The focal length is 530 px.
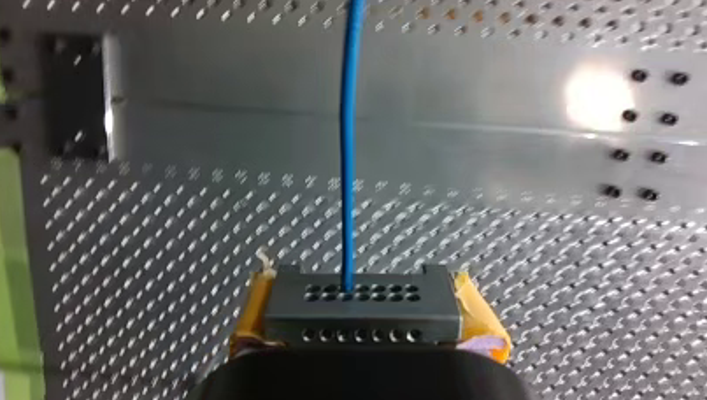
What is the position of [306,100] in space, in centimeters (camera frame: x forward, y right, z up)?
(42.7, -3.8, 8.0)

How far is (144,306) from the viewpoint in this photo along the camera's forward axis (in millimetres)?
485

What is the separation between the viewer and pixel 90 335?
497mm

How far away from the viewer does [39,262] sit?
1.574ft

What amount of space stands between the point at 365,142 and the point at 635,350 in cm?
30.2

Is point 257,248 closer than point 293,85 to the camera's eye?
No

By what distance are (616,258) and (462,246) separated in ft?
0.42

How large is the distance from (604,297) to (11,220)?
0.53 m

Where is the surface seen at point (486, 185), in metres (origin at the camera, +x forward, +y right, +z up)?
(0.436, 0.110, 0.012)

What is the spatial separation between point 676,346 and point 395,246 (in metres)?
0.26

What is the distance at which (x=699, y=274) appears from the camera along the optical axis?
0.45 metres

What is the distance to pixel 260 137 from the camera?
0.44 meters

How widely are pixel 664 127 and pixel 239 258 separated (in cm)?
36.3

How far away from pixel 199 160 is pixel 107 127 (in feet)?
0.26

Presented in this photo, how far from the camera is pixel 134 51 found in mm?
426

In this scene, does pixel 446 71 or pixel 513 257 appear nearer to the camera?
pixel 446 71

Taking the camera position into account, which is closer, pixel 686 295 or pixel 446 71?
pixel 446 71

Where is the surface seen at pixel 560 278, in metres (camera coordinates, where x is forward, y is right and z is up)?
(0.454, 0.178, -0.067)

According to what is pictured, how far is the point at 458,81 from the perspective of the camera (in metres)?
0.42

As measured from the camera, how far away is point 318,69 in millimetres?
421

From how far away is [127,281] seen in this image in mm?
480
